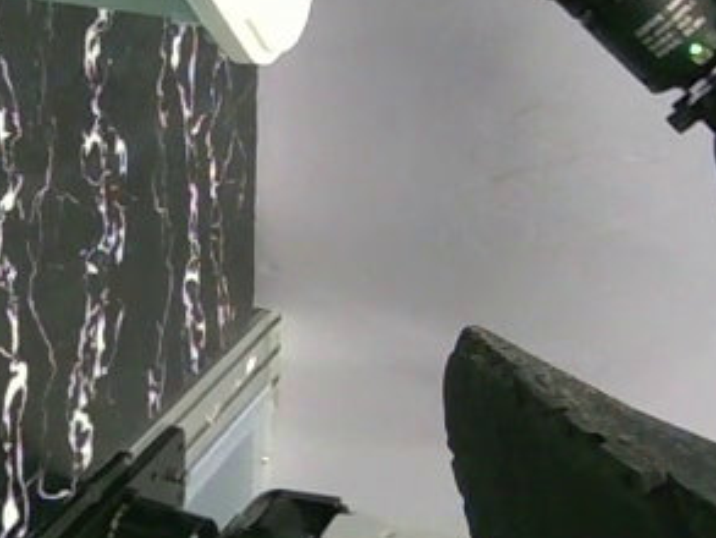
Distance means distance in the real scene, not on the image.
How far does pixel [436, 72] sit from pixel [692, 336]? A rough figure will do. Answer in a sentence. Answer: A straight line from pixel [692, 336] to pixel [436, 72] would be 26 centimetres long.
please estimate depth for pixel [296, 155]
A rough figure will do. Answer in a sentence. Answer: The z-distance from the camera to pixel [296, 155] is 85 centimetres.
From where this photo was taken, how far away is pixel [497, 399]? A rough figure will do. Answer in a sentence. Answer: The distance from the camera to pixel [497, 399] comes out to 13 centimetres.
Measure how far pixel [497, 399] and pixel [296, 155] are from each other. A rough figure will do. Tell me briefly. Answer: Straight-line distance, pixel [497, 399] to pixel [296, 155]: 74 centimetres.
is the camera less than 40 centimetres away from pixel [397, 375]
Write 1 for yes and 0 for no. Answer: 0
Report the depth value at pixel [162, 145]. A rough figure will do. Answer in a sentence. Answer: Measured from the camera, pixel [162, 145] is 67 centimetres away.
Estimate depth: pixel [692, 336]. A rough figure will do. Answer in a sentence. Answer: In camera coordinates, pixel [692, 336] has a depth of 83 centimetres.
